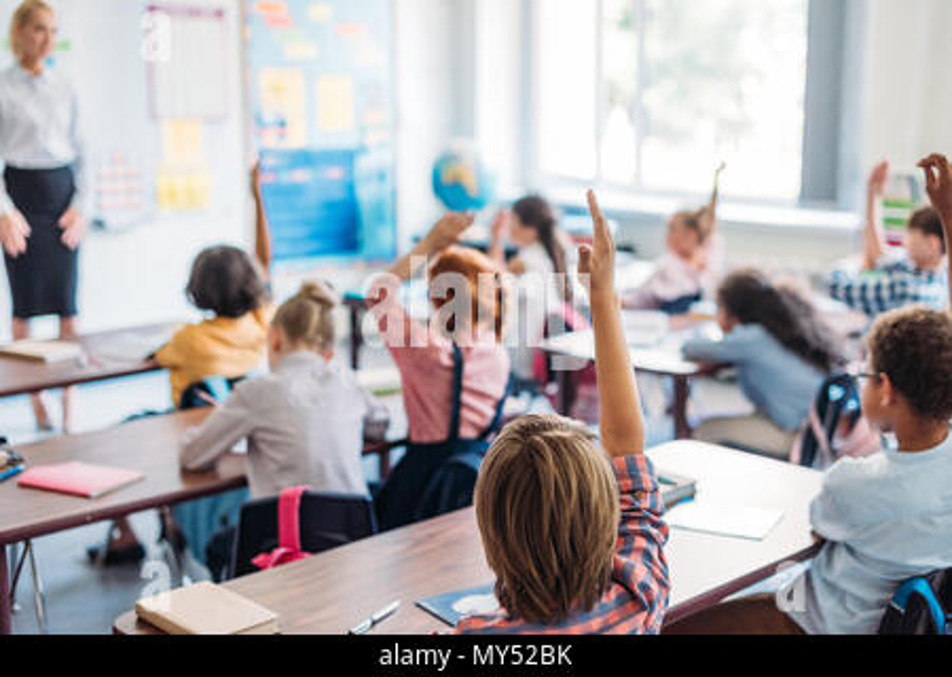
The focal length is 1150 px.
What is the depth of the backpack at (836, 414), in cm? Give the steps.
Opposite edges: (830, 375), (830, 465)
Actual size: about 27.9 cm
Size in the image = 465 - 375 = 90 px
Distance = focal length * actual size / size in the image = 1150 * 27.9 / 90 = 356.5 cm
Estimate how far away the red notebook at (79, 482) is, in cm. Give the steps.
Opposite edges: (17, 484), (141, 474)
Actual size: about 28.5 cm
Size in the image = sqrt((141 - 17)^2 + (484 - 474)^2) = 124 px
Distance = focal length * actual size / size in the image = 1150 * 28.5 / 124 = 264.3 cm
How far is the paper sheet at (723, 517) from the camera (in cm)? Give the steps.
Opposite edges: (665, 511), (776, 526)
Actual size: about 22.8 cm
Size in the image = sqrt((776 - 665)^2 + (526 - 511)^2) = 112 px
Distance = focal length * actual size / size in the image = 1150 * 22.8 / 112 = 234.1 cm
